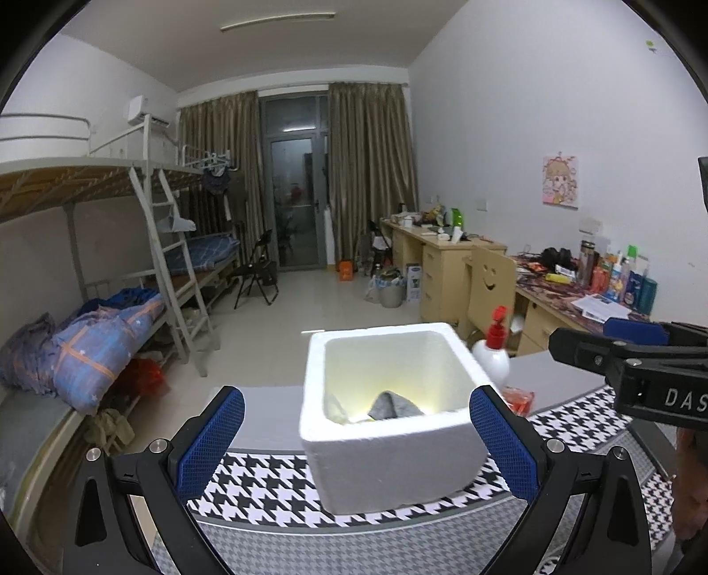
Seen from the camera, the spot at pixel [513, 322] lies at a depth of 1.07 m.
Of the grey cloth at [394, 406] and the white foam box at [398, 447], nearest the camera position is the white foam box.
In camera coordinates, the houndstooth cloth at [275, 491] has a depth of 0.28 m.
The estimated depth of the spot at pixel [271, 213] from the camera is 3.56 m.
The spot at pixel [357, 132] lies at roughly 3.14 m from the camera.
Relative to the spot at pixel [465, 180], the spot at pixel [413, 148] is further back by 1.10 m.
